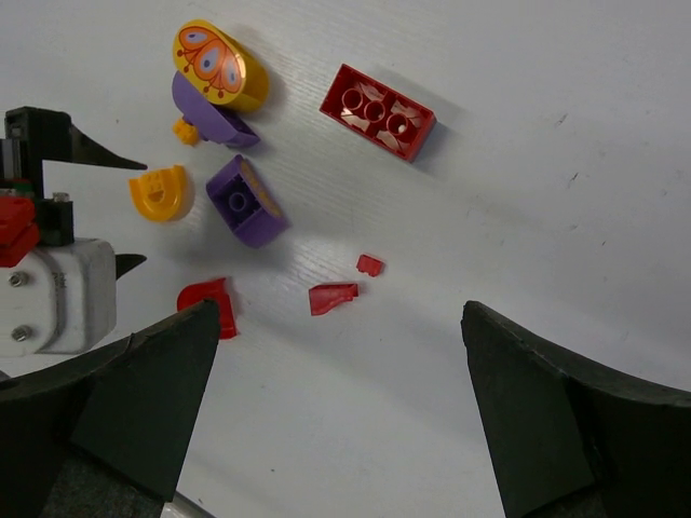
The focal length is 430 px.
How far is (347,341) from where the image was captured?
311mm

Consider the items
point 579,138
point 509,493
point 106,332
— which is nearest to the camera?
point 509,493

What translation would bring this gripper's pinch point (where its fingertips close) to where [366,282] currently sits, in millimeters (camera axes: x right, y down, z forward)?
(14, 0, 152)

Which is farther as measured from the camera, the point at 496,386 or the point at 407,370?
the point at 407,370

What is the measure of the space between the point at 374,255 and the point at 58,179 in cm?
28.9

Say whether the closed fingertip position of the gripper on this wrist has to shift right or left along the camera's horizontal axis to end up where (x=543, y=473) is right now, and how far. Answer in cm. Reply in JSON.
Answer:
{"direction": "right", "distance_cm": 4.4}

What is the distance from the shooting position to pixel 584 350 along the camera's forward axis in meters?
0.27

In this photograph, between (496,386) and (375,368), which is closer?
(496,386)

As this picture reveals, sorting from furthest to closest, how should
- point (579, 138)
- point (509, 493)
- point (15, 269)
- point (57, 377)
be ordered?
point (579, 138) > point (15, 269) > point (509, 493) > point (57, 377)

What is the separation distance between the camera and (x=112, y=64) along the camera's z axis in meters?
0.34

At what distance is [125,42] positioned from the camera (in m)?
0.33

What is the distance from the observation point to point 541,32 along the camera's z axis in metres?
0.25

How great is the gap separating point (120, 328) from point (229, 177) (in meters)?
0.18

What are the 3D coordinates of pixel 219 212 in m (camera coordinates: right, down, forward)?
(-0.095, -0.032, 0.301)

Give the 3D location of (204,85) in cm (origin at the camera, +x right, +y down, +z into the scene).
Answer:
(-10.0, -11.5, 28.2)

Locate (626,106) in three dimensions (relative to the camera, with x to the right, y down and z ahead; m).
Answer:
(0.158, -0.087, 0.243)

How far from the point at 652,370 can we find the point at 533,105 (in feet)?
0.58

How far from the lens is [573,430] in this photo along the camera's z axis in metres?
0.07

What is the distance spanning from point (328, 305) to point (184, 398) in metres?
0.18

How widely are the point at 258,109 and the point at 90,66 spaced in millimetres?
160

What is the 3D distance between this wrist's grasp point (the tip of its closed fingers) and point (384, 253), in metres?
0.15

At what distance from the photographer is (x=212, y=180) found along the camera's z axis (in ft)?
1.00

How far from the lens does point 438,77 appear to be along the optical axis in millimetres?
270

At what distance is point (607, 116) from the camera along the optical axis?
0.25 metres

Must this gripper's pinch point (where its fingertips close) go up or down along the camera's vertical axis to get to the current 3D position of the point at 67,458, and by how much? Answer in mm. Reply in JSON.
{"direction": "down", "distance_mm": 17}

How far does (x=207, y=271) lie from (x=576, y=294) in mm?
266
